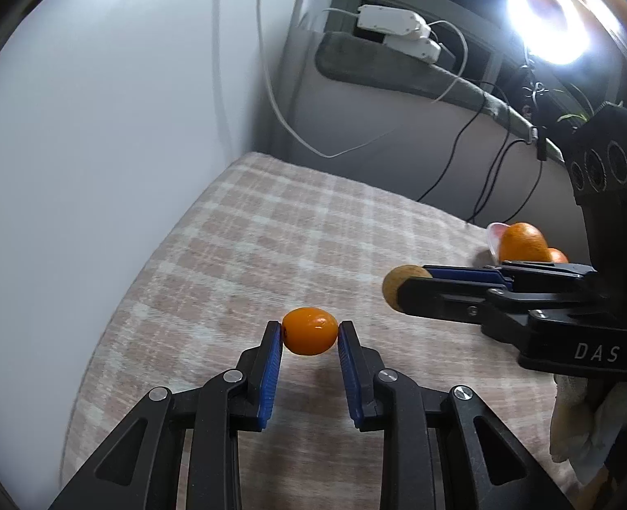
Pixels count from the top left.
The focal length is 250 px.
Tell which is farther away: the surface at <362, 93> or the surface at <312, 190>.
surface at <362, 93>
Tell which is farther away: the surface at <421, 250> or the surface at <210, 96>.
surface at <421, 250>
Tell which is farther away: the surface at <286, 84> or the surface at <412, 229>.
surface at <286, 84>
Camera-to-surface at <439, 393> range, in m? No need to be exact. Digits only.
0.07
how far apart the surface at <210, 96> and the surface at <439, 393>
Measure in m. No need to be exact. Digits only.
0.26
